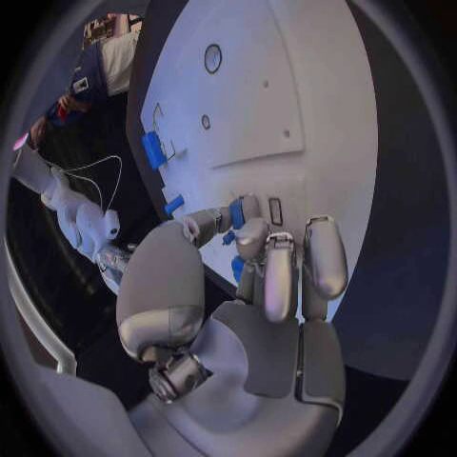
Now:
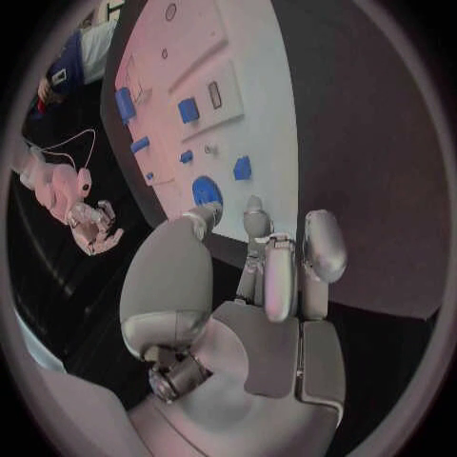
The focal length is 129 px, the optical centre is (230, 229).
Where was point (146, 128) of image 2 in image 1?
[180, 185]
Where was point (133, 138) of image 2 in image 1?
[165, 183]
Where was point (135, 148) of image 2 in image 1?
[170, 211]
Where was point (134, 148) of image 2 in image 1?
[169, 211]
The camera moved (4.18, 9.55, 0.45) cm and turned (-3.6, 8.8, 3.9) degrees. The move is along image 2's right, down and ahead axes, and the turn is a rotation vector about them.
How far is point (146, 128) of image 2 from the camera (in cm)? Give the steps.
In image 1: (180, 185)
Lens distortion: too large to triangulate
Depth by eye ≈ 20.6 cm
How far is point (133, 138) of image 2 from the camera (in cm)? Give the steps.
In image 1: (165, 183)
Lens distortion: too large to triangulate
Depth by eye ≈ 25.6 cm
